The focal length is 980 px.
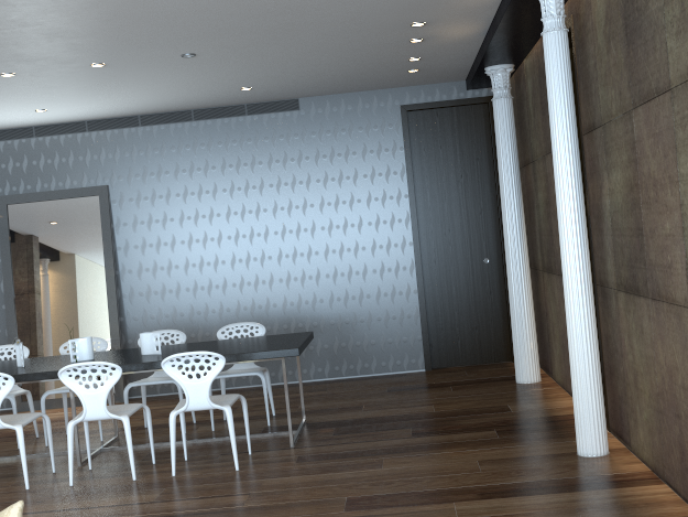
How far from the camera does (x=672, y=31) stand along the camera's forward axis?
434cm

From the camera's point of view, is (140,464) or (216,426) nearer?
(140,464)

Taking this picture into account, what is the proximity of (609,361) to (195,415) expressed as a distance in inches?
163

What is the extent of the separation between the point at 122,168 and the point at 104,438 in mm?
3308

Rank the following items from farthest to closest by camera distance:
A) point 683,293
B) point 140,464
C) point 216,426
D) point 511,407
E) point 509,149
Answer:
1. point 509,149
2. point 216,426
3. point 511,407
4. point 140,464
5. point 683,293

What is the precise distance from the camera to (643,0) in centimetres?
475

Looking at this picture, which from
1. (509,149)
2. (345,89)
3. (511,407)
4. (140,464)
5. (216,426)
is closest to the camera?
(140,464)

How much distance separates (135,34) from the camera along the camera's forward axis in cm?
670

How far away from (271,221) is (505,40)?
3.65m

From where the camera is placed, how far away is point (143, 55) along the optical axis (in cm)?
741

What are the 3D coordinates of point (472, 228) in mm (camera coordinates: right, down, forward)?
(1368, -315, 10343)

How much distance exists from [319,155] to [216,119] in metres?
1.16

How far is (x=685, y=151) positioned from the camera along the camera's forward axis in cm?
431

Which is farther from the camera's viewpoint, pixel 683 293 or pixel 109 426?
pixel 109 426

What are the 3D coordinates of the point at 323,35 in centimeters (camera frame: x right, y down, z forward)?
(-16, -166, 731)

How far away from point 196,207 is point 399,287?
7.58ft

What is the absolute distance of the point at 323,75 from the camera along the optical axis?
9.06 metres

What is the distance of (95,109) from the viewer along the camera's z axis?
9779mm

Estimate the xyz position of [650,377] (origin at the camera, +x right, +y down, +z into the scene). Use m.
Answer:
(1.68, 0.65, 5.32)

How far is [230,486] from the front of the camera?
6.12 meters

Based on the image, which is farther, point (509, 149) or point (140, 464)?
point (509, 149)

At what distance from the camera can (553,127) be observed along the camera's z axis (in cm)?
595

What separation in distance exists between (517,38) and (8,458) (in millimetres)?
5182
